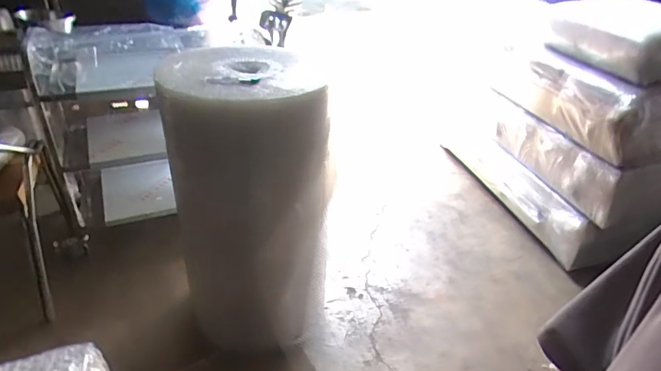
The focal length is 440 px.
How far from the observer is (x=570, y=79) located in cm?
185.9

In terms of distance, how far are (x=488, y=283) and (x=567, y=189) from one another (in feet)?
1.854

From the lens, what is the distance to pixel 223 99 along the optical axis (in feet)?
3.826

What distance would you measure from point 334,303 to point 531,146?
1.319m

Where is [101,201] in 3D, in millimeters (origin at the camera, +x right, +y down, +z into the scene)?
(-1225, 84, 2353)

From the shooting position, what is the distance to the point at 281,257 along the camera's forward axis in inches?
58.26

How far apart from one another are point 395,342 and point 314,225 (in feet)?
2.193

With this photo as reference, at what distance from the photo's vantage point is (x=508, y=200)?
8.561 feet

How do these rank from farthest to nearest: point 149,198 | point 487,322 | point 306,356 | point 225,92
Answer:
point 149,198
point 487,322
point 306,356
point 225,92

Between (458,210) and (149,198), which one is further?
(458,210)

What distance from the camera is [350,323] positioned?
6.055ft

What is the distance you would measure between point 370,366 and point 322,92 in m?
1.070

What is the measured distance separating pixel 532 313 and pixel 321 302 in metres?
0.953

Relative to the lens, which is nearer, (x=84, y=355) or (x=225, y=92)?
(x=84, y=355)

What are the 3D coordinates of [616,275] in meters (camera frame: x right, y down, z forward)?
(0.232, 0.073, 0.357)

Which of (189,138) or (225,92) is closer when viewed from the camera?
(225,92)

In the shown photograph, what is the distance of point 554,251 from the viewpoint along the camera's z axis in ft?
7.367

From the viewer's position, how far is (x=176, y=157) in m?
1.483

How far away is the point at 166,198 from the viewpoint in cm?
221.5

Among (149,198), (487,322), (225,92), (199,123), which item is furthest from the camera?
(149,198)

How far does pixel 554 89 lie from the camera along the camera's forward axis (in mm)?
1877

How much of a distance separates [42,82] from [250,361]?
1.329 m

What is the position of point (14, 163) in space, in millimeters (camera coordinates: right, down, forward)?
(-1358, -94, 1892)
